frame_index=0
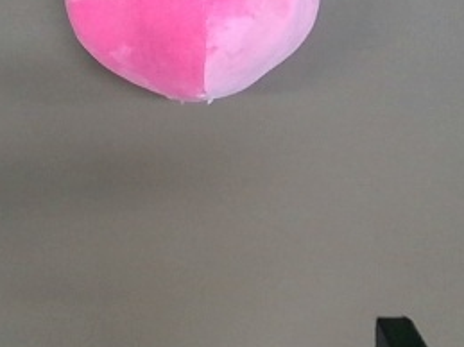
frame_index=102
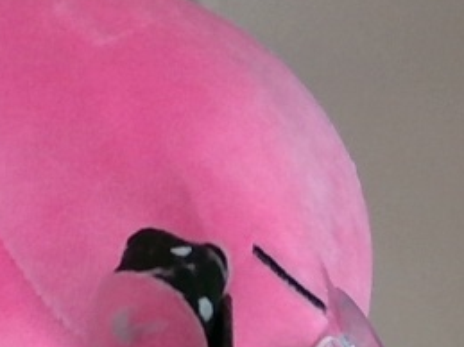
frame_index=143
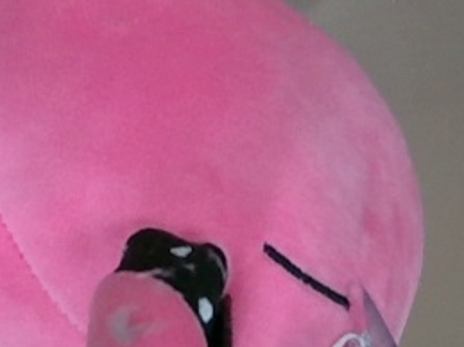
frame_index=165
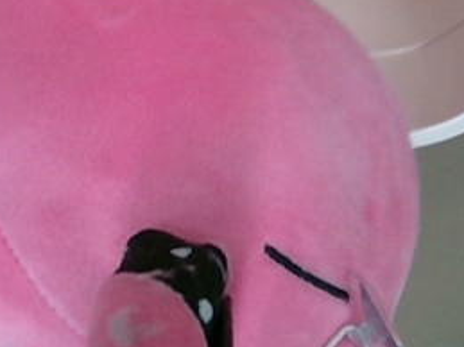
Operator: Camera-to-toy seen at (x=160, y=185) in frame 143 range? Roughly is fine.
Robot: 25 centimeters
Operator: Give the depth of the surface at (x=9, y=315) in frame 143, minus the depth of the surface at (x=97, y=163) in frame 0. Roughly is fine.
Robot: -38 centimeters
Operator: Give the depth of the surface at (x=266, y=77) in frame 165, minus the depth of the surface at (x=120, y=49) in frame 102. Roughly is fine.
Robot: -8 centimeters
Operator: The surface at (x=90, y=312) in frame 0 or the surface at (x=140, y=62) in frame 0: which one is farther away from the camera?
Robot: the surface at (x=90, y=312) in frame 0
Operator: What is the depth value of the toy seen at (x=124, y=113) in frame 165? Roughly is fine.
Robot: 19 centimeters
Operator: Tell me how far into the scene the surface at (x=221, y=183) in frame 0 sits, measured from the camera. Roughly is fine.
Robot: 63 centimeters
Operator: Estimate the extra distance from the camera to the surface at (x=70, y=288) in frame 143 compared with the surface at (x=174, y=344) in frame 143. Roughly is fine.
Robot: 9 centimeters
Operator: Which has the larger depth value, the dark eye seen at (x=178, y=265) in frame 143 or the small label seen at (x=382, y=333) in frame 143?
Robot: the small label
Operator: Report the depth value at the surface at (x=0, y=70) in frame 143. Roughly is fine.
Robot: 28 centimeters
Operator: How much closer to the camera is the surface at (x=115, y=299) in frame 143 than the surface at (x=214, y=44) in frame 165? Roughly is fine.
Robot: 3 centimeters
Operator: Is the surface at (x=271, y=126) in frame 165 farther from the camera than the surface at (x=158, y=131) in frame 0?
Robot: nope
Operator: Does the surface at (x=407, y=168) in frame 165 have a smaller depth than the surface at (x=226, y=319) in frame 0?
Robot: yep
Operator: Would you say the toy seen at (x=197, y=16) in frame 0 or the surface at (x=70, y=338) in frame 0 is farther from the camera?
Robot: the surface at (x=70, y=338) in frame 0
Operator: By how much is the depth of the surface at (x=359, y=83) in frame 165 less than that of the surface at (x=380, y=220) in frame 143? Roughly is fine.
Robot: 6 centimeters
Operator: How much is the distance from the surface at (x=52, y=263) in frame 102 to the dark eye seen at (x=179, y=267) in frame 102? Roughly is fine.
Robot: 7 centimeters
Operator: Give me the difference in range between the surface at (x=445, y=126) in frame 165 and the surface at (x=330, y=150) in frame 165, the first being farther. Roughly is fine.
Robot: 10 centimeters
